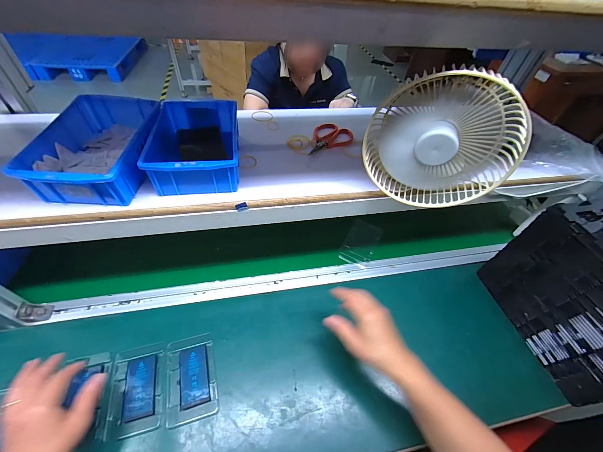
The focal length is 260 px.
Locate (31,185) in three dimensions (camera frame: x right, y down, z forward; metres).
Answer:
(-0.363, -0.054, 0.353)

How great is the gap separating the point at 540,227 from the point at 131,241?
33.97 inches

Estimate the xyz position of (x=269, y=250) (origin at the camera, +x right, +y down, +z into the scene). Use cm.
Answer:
(-8.9, 6.9, 73.5)

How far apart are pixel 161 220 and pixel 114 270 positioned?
0.315 m

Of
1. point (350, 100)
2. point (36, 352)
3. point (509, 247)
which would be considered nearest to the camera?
point (36, 352)

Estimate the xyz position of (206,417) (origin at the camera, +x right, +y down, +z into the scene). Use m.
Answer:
(-0.150, 0.301, 0.413)

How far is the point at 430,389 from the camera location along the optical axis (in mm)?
362

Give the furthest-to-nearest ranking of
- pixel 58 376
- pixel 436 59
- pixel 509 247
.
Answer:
1. pixel 509 247
2. pixel 58 376
3. pixel 436 59

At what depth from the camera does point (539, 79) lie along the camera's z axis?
196.3 cm

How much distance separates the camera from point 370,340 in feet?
1.244

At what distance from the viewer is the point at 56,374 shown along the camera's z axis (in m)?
0.363

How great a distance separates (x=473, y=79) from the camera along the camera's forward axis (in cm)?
32.5

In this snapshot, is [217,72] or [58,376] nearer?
[58,376]

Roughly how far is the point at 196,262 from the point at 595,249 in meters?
0.796

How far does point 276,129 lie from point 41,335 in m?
0.584

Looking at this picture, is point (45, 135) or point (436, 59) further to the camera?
point (45, 135)

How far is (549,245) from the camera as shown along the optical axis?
0.470 m

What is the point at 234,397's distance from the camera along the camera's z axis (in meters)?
0.434

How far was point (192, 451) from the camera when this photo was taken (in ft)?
1.274

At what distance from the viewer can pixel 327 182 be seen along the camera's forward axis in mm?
465

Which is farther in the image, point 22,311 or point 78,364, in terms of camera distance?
point 22,311

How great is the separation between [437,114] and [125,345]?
24.87 inches

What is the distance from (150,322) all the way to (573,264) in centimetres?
75.4
